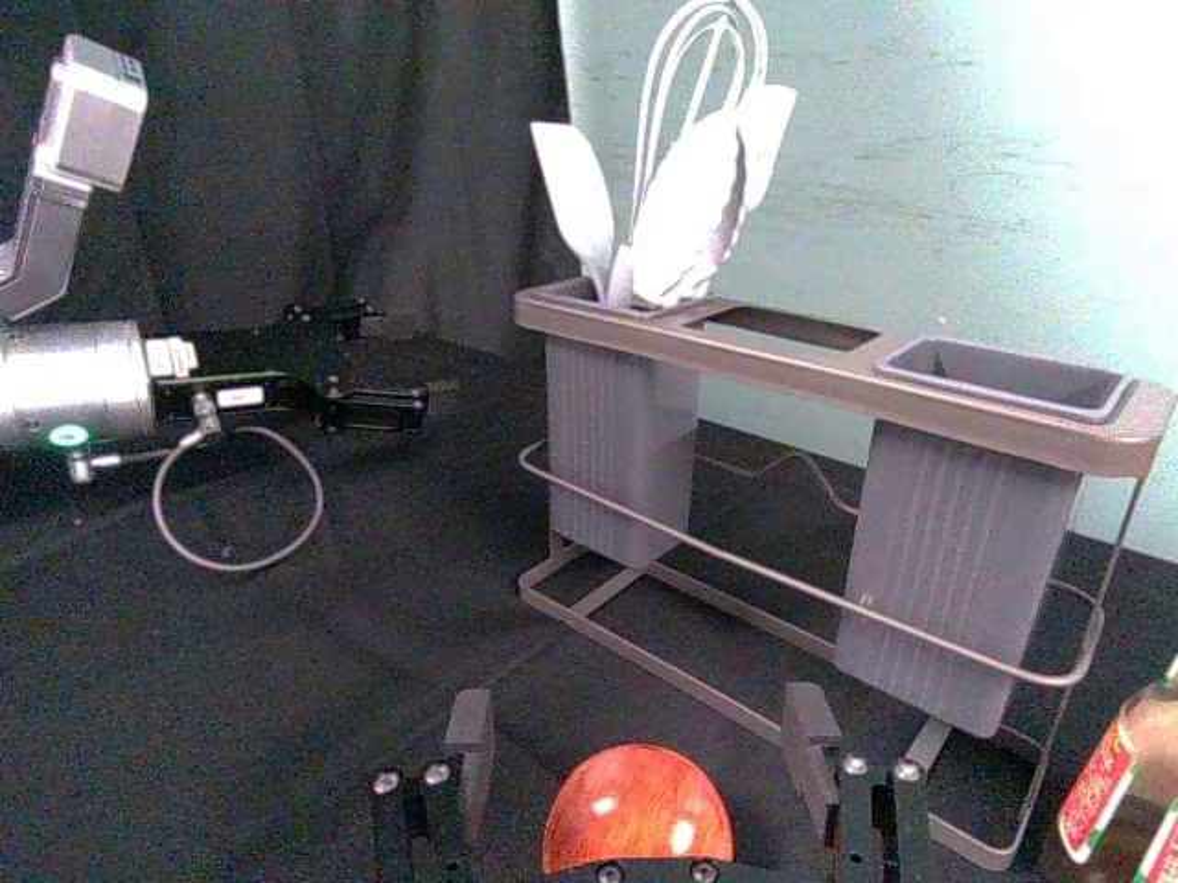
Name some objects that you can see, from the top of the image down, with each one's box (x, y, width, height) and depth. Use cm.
white spatula: [736, 85, 61, 127], 27.9 cm
white spatula: [532, 123, 83, 177], 32.0 cm
brown metal utensil rack: [515, 280, 661, 590], 30.8 cm
gray plastic utensil cup: [547, 337, 152, 231], 30.9 cm
gray plastic utensil cup: [836, 421, 244, 317], 22.6 cm

